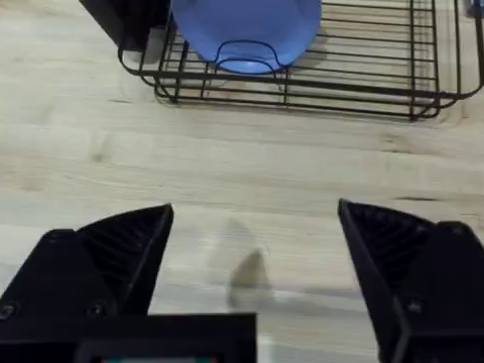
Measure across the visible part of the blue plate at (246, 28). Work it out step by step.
Physical size ~ 16.6 cm
Edge pixels: (183, 37), (314, 37)
Size in the image = 314 - 183 = 131 px
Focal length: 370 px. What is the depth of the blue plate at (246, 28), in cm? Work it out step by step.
Depth = focal length * physical size / size in the image = 370 * 16.6 / 131 = 46.9 cm
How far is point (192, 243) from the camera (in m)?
0.451
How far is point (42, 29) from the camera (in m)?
0.557
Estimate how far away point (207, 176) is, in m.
0.474
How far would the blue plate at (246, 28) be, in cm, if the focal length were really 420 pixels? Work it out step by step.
Depth = focal length * physical size / size in the image = 420 * 16.6 / 131 = 53.2 cm
